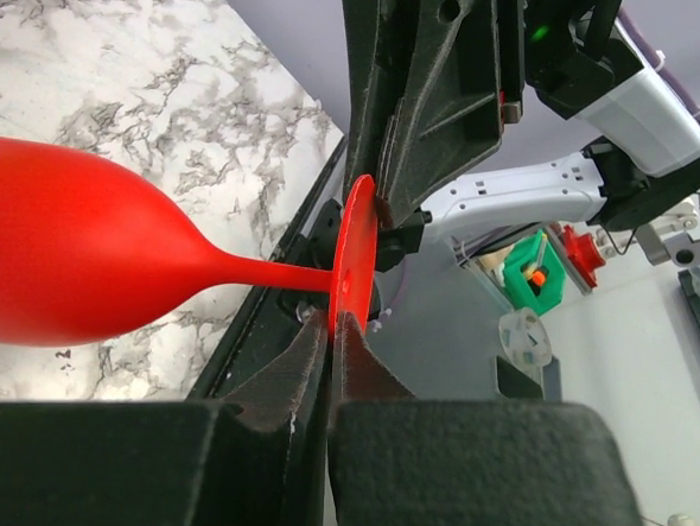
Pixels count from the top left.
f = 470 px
**Question:** What distance separates the point at (568, 225) from the point at (599, 81)?
[A] 2854 mm [B] 1297 mm [C] 6278 mm
**Answer:** [B] 1297 mm

**Question:** Okay, the point at (599, 81) versus the point at (140, 21): which one's closer to the camera?
[A] the point at (140, 21) [B] the point at (599, 81)
**Answer:** [B] the point at (599, 81)

**Question:** Which object, the point at (387, 187) or the point at (568, 225), has more distance to the camera?
[A] the point at (387, 187) [B] the point at (568, 225)
**Answer:** [B] the point at (568, 225)

